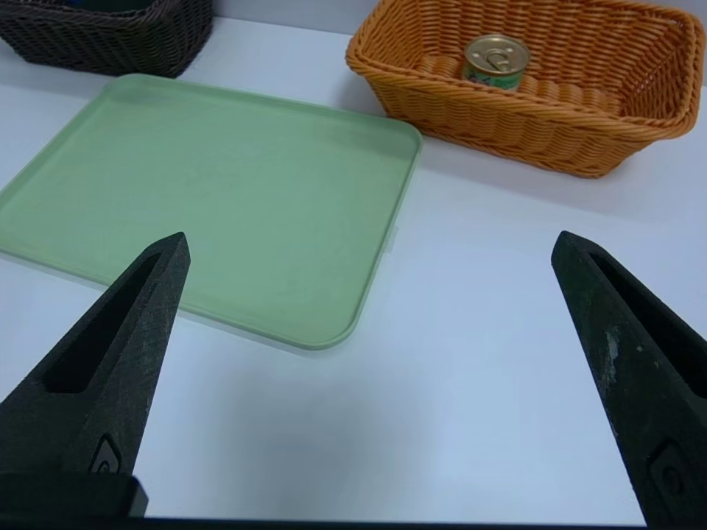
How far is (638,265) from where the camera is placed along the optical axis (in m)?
0.398

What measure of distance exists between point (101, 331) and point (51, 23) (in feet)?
1.907

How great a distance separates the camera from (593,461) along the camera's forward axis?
314 mm

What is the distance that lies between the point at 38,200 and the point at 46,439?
48.8 cm

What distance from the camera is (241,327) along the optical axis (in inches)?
14.64

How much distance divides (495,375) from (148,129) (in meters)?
0.430

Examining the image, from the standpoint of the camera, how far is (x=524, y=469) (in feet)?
1.023

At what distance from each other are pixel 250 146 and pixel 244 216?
95 mm

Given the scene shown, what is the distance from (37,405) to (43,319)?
15.07 inches

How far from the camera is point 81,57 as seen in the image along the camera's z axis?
1.834 feet

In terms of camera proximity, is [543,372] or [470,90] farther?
[470,90]

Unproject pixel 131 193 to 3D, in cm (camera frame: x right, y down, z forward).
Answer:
(-21.9, -7.0, 45.8)

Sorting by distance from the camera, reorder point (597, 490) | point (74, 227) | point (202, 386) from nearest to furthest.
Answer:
point (597, 490), point (202, 386), point (74, 227)

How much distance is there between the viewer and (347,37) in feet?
1.983

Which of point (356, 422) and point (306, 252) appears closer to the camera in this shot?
point (356, 422)

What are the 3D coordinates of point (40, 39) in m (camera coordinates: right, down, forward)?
(-0.371, -0.268, 0.543)

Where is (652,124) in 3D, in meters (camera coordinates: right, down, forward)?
(0.222, -0.105, 0.367)

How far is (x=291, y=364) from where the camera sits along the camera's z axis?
35.6 centimetres

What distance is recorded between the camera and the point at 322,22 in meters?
0.613

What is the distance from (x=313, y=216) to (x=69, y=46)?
0.383 meters

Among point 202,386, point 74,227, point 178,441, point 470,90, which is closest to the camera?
point 178,441

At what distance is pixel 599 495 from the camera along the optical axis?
302 millimetres
